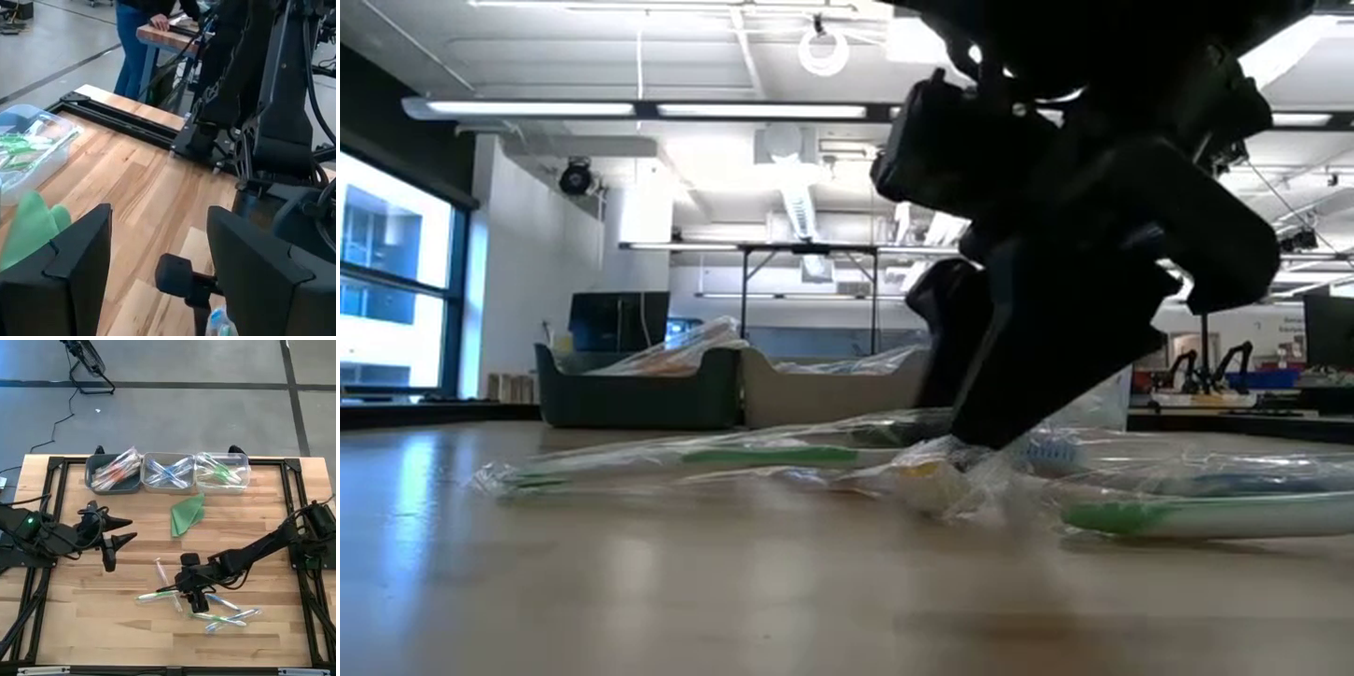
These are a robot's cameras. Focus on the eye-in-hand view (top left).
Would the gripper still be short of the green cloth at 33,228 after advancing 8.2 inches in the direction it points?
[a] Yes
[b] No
[a]
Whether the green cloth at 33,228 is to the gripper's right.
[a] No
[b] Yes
[a]
